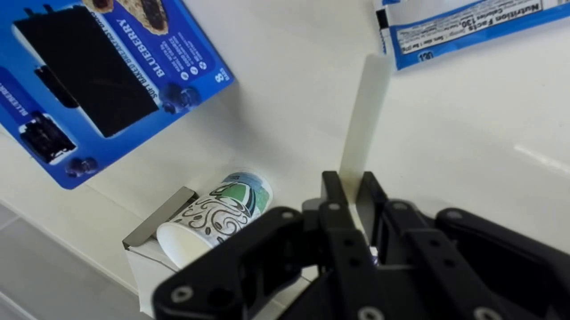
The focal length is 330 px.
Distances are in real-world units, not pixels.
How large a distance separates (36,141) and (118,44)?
9.2cm

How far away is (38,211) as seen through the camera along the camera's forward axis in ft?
2.073

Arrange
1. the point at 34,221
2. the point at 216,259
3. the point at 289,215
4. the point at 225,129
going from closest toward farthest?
1. the point at 216,259
2. the point at 289,215
3. the point at 225,129
4. the point at 34,221

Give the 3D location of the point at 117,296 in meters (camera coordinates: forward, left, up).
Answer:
(0.594, 0.309, -0.247)

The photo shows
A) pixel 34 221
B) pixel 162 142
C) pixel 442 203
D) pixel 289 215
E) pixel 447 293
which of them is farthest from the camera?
pixel 34 221

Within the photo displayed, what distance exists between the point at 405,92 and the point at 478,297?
0.203 m

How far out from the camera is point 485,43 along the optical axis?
0.210 m

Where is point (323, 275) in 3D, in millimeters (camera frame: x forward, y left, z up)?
(96, -10, -34)

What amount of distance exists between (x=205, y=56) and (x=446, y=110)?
20.9cm

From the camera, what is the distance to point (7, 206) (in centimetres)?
65.7

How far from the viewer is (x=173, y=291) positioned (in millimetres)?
84

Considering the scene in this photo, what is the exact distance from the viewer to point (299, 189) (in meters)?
0.371

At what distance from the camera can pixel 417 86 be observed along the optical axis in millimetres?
245

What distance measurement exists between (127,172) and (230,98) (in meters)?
0.296

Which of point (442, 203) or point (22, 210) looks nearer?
point (442, 203)

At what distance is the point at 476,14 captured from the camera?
19.2 cm

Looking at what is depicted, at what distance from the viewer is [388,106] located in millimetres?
264

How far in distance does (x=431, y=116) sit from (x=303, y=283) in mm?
326

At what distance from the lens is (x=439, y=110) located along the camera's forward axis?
248 millimetres

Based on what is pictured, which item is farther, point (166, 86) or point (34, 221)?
point (34, 221)

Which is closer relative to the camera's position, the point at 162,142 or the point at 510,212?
the point at 510,212

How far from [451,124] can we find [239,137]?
8.42 inches

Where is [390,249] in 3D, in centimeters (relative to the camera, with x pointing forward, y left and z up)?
(12.4, -3.9, -3.4)
